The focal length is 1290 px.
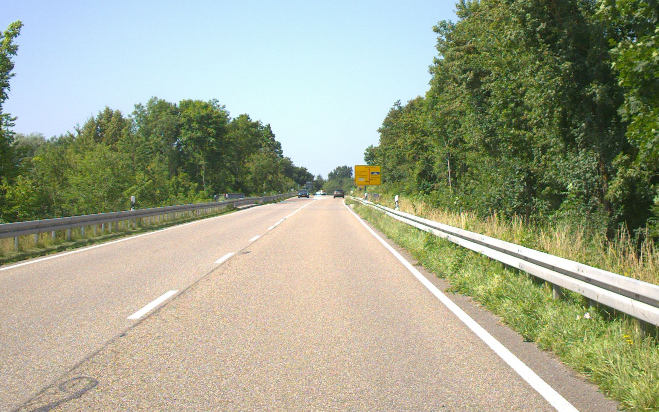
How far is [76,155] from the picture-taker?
3147 inches

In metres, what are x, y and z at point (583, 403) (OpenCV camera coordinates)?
(1.84, 1.41, 9.32)

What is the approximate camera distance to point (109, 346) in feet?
40.8

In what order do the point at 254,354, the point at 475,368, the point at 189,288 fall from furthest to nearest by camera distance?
the point at 189,288 > the point at 254,354 > the point at 475,368

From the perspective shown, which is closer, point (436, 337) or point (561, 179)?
point (436, 337)

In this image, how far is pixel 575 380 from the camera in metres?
10.4

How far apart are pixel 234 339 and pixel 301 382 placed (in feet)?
9.41

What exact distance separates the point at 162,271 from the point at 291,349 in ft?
38.3

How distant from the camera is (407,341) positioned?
13.0m

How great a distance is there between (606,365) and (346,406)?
2.29m

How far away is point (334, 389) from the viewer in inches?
387

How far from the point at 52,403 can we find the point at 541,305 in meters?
6.72

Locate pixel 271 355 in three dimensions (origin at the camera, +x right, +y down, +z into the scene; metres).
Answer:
(-0.54, 1.36, 11.85)

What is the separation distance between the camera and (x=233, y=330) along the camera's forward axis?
1393 cm

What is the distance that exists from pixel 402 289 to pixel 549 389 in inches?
379

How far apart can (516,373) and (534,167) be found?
28.3 m

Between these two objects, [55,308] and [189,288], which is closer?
[55,308]

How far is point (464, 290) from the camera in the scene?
1891 centimetres

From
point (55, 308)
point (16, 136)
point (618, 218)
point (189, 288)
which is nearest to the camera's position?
point (55, 308)

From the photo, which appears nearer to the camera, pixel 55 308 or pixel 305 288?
pixel 55 308

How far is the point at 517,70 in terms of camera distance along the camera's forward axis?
38101 mm

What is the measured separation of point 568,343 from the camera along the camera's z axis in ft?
38.3

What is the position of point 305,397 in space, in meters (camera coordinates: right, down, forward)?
(-0.18, 1.40, 9.52)
